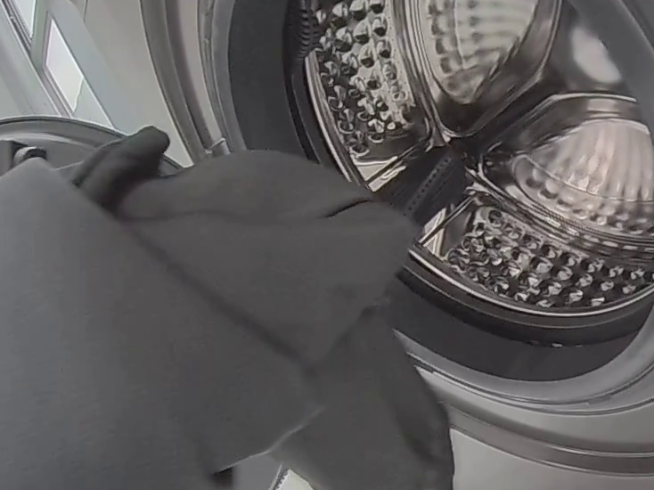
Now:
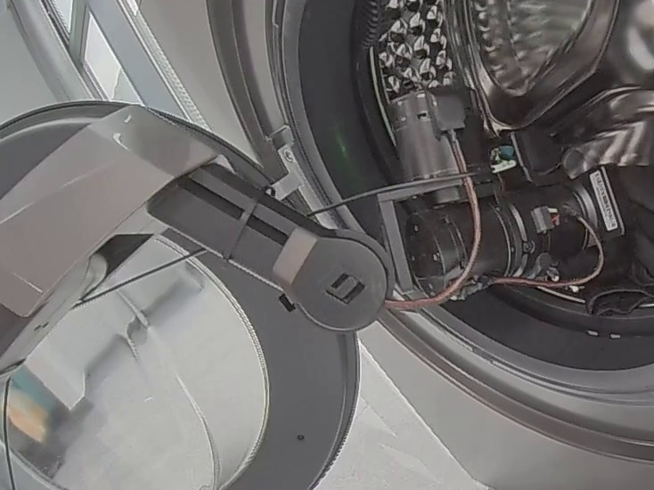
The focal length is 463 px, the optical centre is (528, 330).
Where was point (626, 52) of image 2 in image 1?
[571, 58]
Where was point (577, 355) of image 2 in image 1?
[516, 365]
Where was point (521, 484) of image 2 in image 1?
out of view
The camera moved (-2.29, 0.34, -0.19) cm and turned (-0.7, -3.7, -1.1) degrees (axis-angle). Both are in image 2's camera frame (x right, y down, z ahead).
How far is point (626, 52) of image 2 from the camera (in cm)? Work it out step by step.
Match in image 1: (571, 58)
Lens distortion: too large to triangulate
Depth: about 40.0 cm
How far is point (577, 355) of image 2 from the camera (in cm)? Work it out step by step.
Match in image 1: (516, 365)
Lens distortion: small
Without the rotation = (516, 365) rotated by (0.7, 3.7, 1.1) degrees = (545, 359)
Disparity in x = 545 - 577 = -32 px
Pixels from centre = 545 - 528 = 17 px
Depth = (focal length * move right - pixels from centre * move ahead) / disparity = (463 * (-2.29) - 17 * (-0.19)) / (-32) = (-1060.27 - (-3.23)) / (-32) = -1057.04 / (-32) = 33.0 cm
